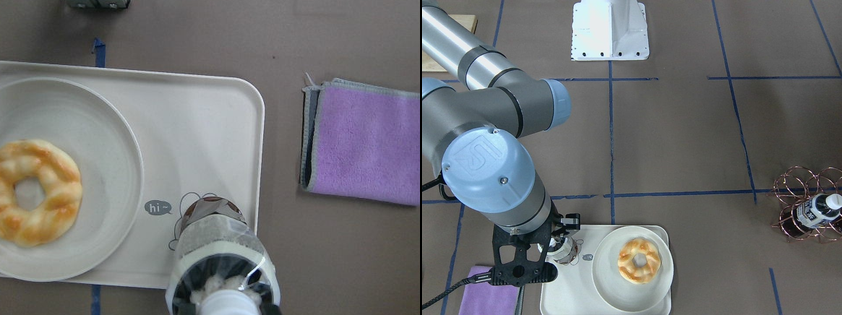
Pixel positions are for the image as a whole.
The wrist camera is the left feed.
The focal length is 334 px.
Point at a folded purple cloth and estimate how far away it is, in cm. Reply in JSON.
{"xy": [368, 141], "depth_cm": 34.9}
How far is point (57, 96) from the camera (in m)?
0.341
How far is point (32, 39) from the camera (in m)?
0.357
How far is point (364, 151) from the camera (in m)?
0.348
